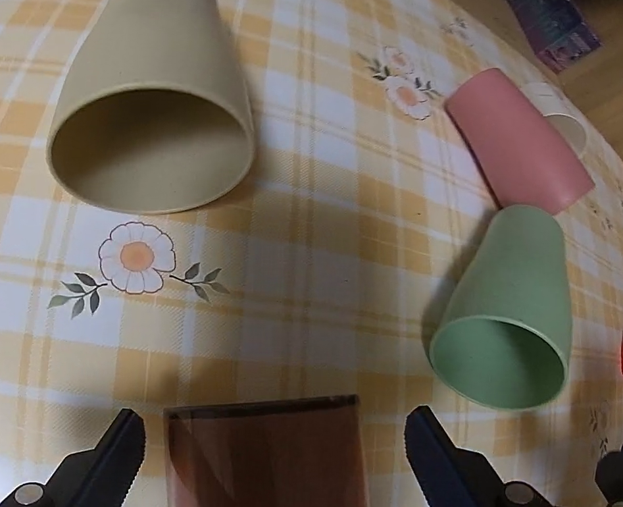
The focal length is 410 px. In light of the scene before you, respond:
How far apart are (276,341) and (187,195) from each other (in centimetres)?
7.1

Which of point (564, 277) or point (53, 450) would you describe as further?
point (564, 277)

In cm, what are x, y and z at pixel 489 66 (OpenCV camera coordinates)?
(18.5, -19.6, 36.0)

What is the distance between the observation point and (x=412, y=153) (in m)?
0.246

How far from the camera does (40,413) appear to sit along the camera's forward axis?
115mm

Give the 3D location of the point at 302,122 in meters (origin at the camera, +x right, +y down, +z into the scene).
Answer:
(-0.004, -0.071, 0.212)

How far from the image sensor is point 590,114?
1.660 ft

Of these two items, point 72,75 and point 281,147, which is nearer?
point 72,75

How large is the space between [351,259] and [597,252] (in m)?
0.335

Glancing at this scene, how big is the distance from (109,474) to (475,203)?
261 mm

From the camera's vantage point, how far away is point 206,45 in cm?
12.0

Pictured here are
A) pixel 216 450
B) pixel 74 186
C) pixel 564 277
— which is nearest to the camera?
pixel 216 450

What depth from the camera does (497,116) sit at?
239mm

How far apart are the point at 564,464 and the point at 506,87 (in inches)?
11.13

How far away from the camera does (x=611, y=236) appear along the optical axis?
0.406 metres

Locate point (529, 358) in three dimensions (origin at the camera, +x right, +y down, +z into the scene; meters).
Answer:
(0.122, 0.054, 0.195)

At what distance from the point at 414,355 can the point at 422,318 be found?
0.021 m

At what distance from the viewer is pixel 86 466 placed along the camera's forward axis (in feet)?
0.235

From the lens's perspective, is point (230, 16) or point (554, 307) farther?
point (230, 16)

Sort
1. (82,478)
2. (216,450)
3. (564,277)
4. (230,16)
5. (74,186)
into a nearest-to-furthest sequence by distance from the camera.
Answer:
1. (82,478)
2. (216,450)
3. (74,186)
4. (564,277)
5. (230,16)

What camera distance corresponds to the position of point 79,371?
0.127 m

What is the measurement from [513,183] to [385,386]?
15.8 centimetres

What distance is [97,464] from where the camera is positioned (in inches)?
2.88
